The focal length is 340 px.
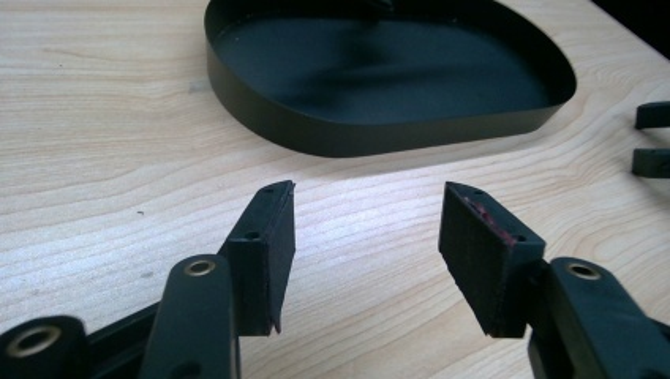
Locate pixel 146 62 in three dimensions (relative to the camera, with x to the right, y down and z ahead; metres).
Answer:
(-0.116, -0.079, 0.210)

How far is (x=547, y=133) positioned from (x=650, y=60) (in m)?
0.294

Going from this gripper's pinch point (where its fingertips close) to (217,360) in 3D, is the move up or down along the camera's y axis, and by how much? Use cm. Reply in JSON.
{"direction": "down", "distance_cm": 1.6}

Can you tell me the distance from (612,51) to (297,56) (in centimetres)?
40.8

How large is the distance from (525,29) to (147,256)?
361mm

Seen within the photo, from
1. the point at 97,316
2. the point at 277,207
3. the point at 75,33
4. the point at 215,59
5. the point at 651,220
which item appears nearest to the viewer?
the point at 277,207

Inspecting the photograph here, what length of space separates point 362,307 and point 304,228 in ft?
0.157

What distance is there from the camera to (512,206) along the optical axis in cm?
22.1

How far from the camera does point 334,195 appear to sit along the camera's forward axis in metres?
0.191

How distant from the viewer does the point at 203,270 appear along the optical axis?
0.226ft

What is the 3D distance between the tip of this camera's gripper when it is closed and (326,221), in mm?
69

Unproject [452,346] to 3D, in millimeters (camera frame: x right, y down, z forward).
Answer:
(55, 73, 160)

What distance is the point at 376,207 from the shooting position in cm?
19.3

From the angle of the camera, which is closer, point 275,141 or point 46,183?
point 46,183

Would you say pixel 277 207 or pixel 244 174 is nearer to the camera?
pixel 277 207

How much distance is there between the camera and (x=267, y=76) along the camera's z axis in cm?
22.7

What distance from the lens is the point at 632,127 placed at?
322mm

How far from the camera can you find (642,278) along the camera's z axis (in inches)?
8.47

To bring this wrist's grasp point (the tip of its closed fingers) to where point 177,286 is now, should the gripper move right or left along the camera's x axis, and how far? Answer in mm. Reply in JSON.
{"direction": "left", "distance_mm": 38}

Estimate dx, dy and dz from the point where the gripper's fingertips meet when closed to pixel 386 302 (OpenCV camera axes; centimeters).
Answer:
(1.5, 4.6, 5.0)

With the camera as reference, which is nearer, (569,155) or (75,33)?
(75,33)

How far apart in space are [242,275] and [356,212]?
0.388 ft

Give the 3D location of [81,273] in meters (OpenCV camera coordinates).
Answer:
(-0.103, 0.034, 0.137)

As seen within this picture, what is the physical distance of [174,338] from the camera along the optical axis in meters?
0.051

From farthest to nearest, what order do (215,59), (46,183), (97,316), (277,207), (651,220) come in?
(651,220) > (215,59) > (46,183) > (97,316) > (277,207)

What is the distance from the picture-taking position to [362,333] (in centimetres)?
15.2
